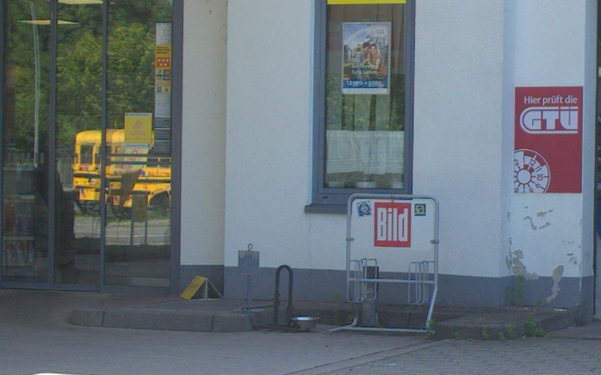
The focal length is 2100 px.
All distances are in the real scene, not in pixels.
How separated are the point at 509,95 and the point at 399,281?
1.86 metres

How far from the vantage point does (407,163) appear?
18522 millimetres

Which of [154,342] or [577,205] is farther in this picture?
[577,205]

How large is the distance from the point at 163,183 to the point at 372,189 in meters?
3.26

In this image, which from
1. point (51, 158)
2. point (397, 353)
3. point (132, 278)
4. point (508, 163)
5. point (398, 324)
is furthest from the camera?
point (51, 158)

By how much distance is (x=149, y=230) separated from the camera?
19.9 meters

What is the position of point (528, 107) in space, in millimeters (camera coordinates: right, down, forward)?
(1940, -676, 17843)

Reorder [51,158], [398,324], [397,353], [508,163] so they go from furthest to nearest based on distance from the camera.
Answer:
1. [51,158]
2. [508,163]
3. [398,324]
4. [397,353]

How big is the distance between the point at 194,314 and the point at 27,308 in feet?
4.83

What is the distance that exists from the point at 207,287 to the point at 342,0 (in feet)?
9.13

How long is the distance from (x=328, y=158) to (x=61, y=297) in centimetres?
263

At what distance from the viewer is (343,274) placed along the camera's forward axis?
18.3 metres

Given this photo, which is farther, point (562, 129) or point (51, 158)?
point (51, 158)

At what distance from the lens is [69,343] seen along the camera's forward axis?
14420 mm

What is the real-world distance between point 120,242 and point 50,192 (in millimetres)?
1249

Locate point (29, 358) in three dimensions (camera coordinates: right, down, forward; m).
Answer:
(-1.75, 1.10, 13.56)

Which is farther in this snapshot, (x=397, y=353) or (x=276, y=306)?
(x=276, y=306)

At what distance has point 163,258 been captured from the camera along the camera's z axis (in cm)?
1997

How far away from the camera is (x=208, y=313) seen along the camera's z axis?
56.0ft

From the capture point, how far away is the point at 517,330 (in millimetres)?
15487

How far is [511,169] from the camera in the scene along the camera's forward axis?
1771cm

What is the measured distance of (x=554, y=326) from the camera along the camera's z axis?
626 inches

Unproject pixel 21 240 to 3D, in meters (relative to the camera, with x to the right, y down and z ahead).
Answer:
(-3.03, 0.58, 22.98)
